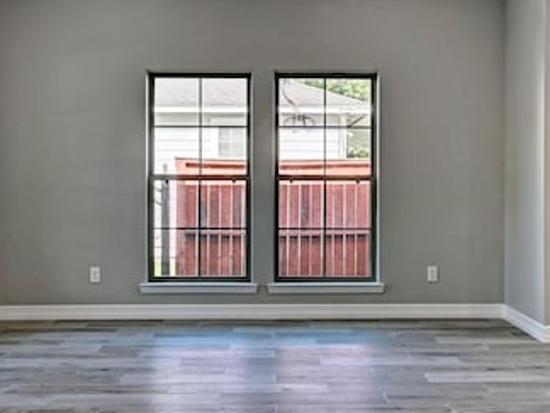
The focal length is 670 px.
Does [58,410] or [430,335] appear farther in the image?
[430,335]

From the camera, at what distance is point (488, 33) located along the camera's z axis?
552 cm

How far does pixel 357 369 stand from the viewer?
13.5ft

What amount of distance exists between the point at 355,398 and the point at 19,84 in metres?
3.79

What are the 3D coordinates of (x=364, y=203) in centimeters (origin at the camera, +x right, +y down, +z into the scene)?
(76, -3, 569)

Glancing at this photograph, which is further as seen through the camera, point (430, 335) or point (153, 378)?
point (430, 335)

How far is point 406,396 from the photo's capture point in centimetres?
359

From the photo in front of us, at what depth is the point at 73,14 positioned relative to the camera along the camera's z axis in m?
5.54

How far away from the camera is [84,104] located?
5572 mm

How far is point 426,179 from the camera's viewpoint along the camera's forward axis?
5.57m

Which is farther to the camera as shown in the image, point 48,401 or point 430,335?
point 430,335

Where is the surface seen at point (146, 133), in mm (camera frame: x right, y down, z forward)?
(-1061, -607, 5593)

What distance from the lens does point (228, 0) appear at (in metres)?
5.52

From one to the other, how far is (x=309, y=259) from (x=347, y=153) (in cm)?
95

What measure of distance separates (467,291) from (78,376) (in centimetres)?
322

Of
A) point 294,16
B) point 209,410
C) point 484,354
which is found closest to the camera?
point 209,410

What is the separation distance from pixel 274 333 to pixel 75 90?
2.56 m

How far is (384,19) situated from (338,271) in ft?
7.03

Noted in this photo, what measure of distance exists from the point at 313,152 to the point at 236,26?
1221mm

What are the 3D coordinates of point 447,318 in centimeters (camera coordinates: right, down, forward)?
(143, 93, 557)

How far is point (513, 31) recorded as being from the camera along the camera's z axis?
532 centimetres

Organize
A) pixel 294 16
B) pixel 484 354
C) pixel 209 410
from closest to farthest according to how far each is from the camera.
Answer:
pixel 209 410 → pixel 484 354 → pixel 294 16

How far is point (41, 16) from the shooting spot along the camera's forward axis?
5538 mm
